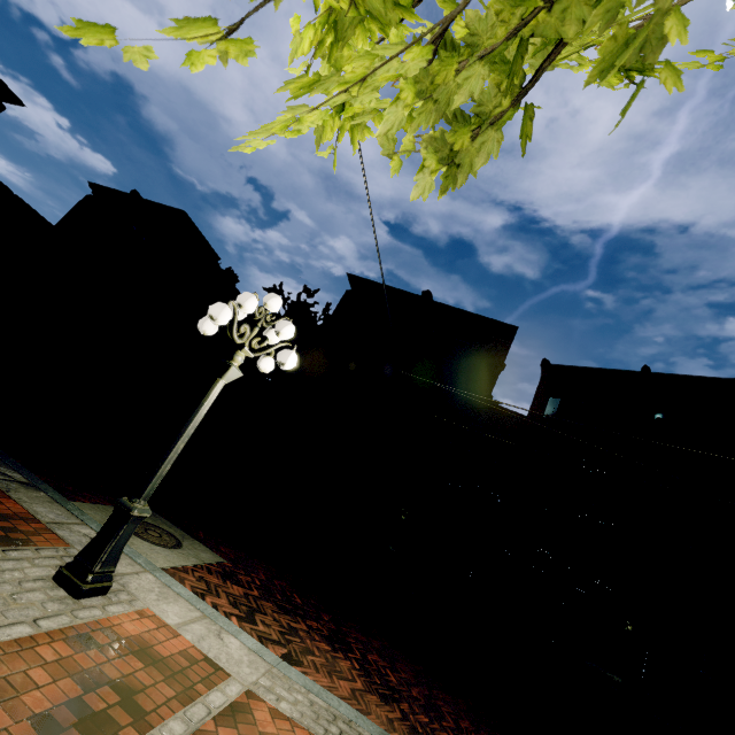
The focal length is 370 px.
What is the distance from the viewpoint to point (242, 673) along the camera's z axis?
11.9ft

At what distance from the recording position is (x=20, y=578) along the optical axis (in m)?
3.29

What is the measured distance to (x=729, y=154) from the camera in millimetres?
71000

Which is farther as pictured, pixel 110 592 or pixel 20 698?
pixel 110 592

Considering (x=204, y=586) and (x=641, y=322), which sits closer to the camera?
(x=204, y=586)

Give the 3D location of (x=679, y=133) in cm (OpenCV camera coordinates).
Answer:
(6369, -4774, 7506)

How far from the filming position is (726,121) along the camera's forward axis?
70938mm

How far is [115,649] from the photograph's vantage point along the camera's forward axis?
3.11 metres

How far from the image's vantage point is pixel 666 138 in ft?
250

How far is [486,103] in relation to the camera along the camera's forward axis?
38.7 inches

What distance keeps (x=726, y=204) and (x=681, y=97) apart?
78.7 feet

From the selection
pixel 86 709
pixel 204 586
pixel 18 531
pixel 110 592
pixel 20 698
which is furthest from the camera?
pixel 204 586

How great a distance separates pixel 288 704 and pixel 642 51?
4952mm

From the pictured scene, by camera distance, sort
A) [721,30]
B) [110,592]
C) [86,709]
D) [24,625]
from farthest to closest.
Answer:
[721,30] > [110,592] > [24,625] > [86,709]

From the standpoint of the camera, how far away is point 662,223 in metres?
77.4

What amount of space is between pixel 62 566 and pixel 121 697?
1.56m

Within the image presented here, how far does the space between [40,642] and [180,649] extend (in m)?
1.20

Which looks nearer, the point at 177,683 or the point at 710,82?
the point at 177,683

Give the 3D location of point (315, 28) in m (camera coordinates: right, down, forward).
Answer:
(-0.18, -1.15, 1.25)

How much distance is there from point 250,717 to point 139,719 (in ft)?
3.19

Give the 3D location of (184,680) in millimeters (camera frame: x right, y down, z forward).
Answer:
(-1578, 2696, 3166)

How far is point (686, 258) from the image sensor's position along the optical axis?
75.1 metres

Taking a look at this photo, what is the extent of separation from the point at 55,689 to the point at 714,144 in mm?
109303
